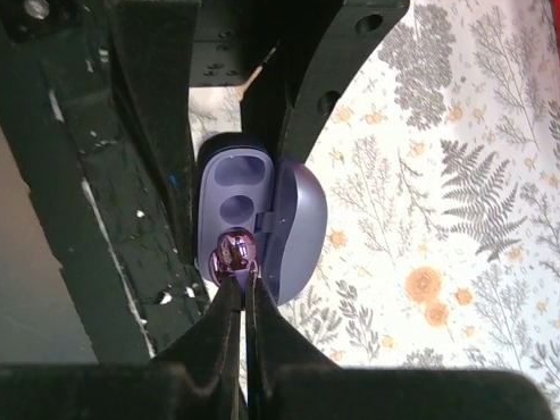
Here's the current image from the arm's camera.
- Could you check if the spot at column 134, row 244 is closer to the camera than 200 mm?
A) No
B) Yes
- A) No
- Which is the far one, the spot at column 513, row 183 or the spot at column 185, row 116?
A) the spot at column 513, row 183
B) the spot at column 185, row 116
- A) the spot at column 513, row 183
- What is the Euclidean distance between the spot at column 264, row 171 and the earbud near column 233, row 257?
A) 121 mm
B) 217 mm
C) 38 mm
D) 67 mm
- C) 38 mm
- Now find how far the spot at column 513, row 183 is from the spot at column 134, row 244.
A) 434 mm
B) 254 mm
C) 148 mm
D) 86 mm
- A) 434 mm
